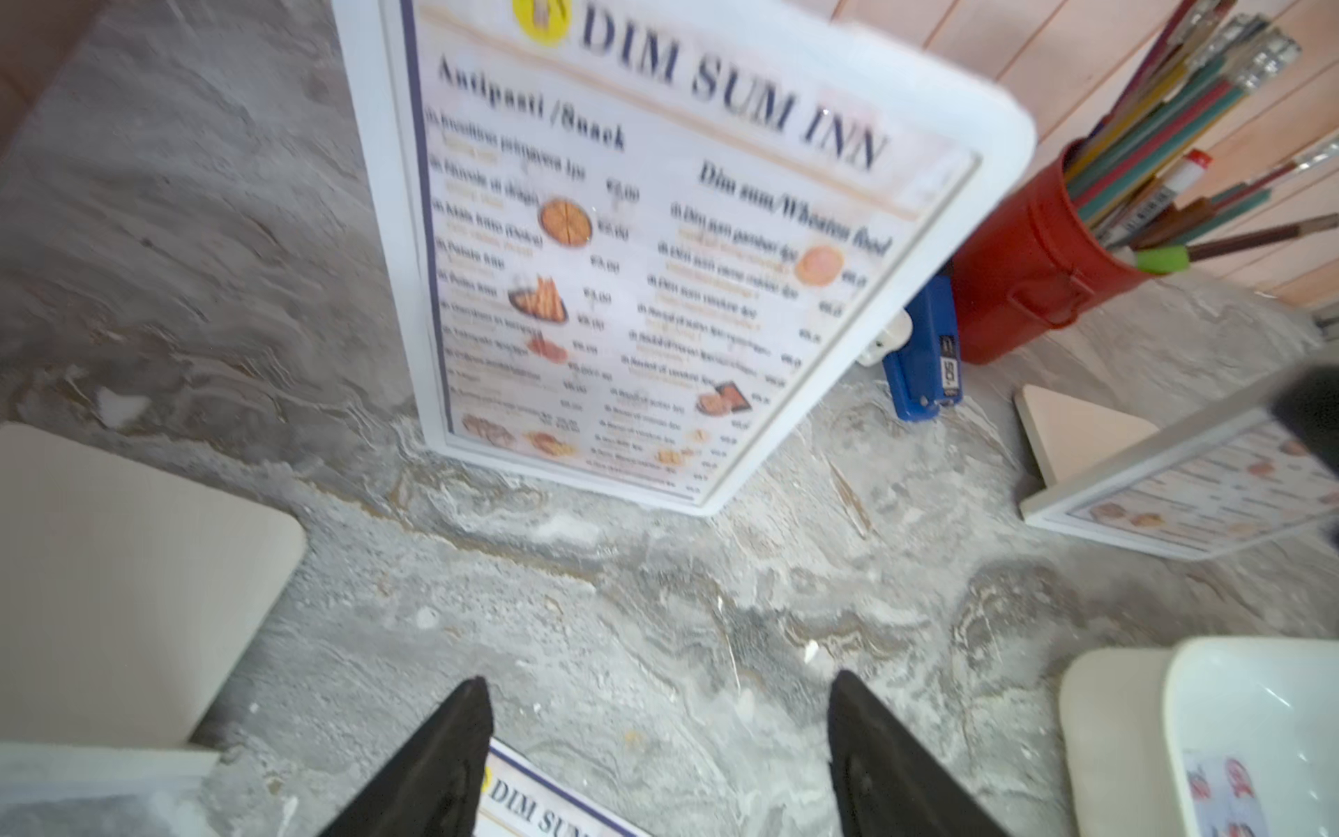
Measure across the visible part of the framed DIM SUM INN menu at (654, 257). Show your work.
Real size ≈ 17.3 cm
Opposite edges: (386, 257), (946, 257)
Size in pixels = 946 - 386 = 560 px
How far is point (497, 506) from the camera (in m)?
0.258
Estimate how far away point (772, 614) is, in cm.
27.7
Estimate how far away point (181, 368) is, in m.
0.241
